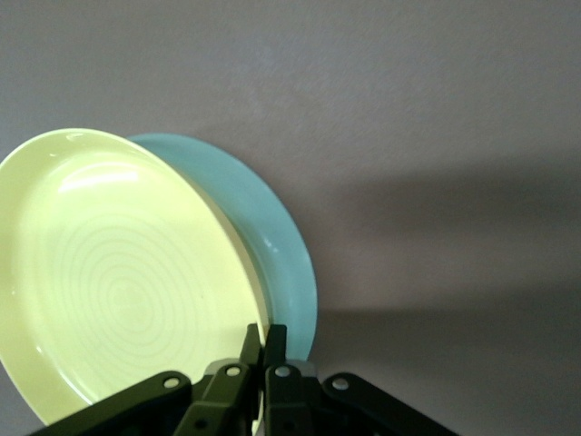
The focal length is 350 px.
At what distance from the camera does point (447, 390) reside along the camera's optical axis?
17.3 cm

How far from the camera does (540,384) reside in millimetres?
160

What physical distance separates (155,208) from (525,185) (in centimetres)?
16.9

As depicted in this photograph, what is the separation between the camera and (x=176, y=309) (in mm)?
189

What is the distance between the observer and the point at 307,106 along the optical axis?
0.548ft

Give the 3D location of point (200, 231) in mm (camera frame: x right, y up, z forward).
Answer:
(-45, -6, 169)

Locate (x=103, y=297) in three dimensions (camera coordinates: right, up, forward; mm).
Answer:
(-111, -46, 206)

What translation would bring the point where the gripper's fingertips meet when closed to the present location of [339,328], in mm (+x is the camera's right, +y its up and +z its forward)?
(35, 3, 20)

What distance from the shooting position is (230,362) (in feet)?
0.408

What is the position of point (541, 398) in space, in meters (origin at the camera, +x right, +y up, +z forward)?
(0.115, -0.083, 0.161)

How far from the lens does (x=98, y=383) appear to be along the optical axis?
0.220 meters

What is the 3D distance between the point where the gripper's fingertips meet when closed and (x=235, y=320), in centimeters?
2.3

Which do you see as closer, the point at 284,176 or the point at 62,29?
the point at 284,176

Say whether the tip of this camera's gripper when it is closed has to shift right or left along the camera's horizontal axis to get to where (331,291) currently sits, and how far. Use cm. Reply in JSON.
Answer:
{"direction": "right", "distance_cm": 3.1}

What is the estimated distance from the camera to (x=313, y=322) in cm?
18.6

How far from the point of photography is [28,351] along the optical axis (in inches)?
8.53

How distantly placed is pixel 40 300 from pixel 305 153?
0.627 ft

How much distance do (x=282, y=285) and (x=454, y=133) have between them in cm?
10.9

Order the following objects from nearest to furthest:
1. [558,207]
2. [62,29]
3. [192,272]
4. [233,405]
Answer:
[233,405], [558,207], [192,272], [62,29]

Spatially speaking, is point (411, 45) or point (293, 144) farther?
point (293, 144)

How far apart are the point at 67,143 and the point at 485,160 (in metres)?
0.193

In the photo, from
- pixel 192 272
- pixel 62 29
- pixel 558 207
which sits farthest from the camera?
pixel 62 29

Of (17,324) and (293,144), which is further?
(17,324)

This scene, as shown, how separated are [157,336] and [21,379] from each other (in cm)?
9.3

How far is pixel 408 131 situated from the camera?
156mm

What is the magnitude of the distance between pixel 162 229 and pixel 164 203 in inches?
0.57

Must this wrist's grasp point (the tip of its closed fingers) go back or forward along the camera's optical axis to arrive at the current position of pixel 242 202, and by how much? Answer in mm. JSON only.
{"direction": "forward", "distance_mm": 22}
